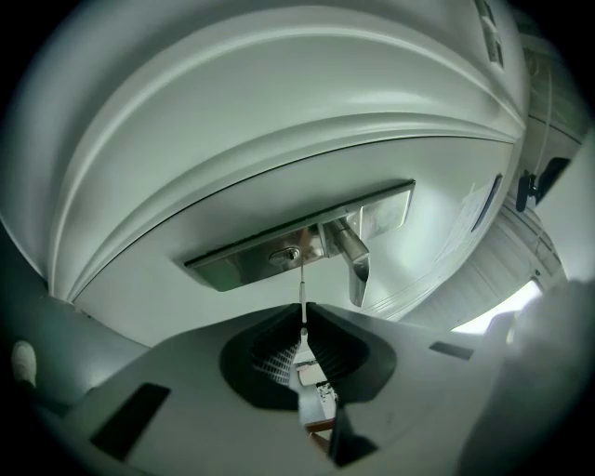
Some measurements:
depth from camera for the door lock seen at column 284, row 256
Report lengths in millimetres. 168 mm.
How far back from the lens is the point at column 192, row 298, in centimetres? 19.3 cm.
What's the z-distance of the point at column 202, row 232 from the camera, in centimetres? 13.3 cm.
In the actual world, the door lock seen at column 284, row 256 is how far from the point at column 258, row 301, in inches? 5.4 in.
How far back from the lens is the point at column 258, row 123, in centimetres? 8.2 cm.
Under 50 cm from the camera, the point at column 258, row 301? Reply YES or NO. YES.
